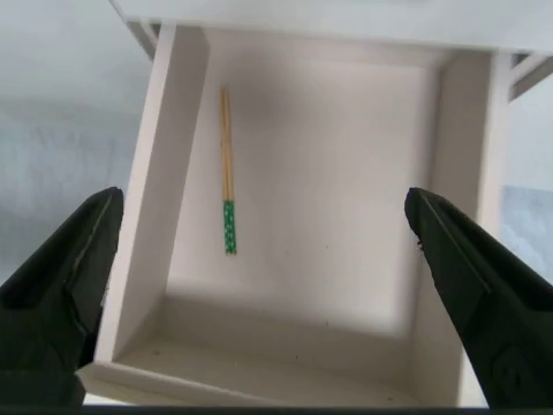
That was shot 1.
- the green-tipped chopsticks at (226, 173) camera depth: 511 mm
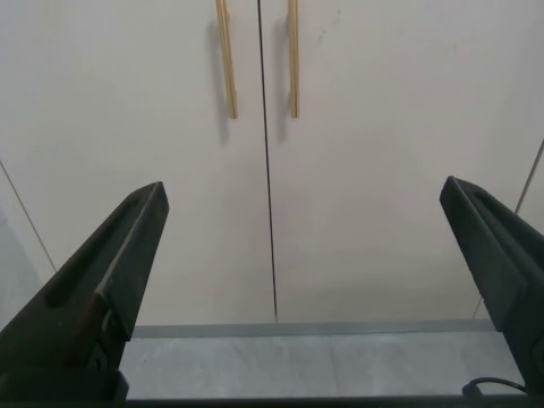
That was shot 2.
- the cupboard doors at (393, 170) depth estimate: 550 mm
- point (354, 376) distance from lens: 753 mm
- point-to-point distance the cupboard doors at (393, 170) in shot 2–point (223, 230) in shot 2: 286 mm
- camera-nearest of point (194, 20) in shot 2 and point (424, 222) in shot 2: point (194, 20) in shot 2
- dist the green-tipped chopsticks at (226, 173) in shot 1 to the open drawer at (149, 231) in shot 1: 145 mm
